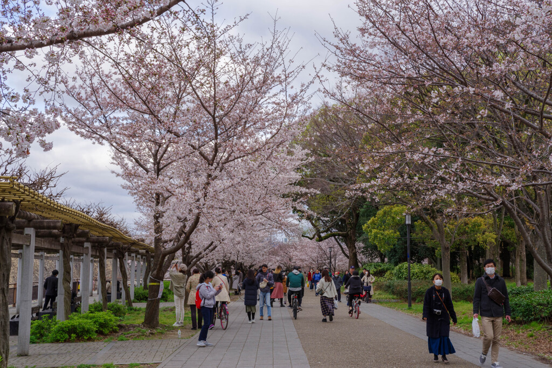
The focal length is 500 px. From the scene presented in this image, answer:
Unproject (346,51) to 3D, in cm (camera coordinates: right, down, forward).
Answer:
(170, -317, 1209)

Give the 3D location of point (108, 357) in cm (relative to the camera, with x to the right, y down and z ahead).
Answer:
(-315, 325, 943)

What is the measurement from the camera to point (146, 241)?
95.0ft

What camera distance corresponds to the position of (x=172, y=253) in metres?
13.7

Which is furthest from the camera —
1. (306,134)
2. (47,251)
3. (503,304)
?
(306,134)

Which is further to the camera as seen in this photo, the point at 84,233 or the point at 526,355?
the point at 84,233

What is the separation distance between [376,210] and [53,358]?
92.7ft

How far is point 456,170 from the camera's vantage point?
45.6ft

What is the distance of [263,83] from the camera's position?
42.0 feet

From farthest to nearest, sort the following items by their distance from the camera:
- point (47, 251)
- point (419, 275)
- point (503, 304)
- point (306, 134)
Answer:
point (419, 275), point (306, 134), point (47, 251), point (503, 304)

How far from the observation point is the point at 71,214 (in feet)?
34.2

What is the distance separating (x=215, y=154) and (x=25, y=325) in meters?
5.30

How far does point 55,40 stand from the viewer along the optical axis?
602 cm

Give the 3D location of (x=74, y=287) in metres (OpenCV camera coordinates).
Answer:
(-10.31, 5.32, 25.70)

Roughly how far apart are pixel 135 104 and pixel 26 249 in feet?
16.3

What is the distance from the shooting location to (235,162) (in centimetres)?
1543

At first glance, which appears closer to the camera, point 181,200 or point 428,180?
point 181,200

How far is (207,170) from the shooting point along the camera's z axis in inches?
516

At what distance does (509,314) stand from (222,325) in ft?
26.9

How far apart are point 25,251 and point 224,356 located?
4.62m

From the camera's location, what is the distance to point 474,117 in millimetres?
11133

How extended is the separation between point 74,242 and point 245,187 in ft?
17.3

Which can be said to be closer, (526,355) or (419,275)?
(526,355)
